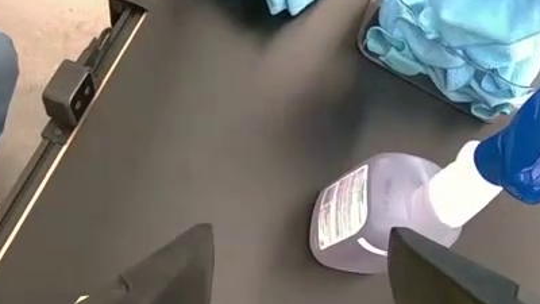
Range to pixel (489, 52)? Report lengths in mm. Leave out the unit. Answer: 531
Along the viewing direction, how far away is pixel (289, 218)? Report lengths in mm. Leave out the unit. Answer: 463
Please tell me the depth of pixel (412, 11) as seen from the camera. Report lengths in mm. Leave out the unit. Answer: 517
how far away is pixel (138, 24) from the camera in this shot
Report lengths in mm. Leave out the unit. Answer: 496
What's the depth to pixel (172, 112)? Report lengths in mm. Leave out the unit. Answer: 467
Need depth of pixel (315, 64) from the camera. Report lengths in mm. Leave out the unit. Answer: 553
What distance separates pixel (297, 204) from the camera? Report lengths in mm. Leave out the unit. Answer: 472
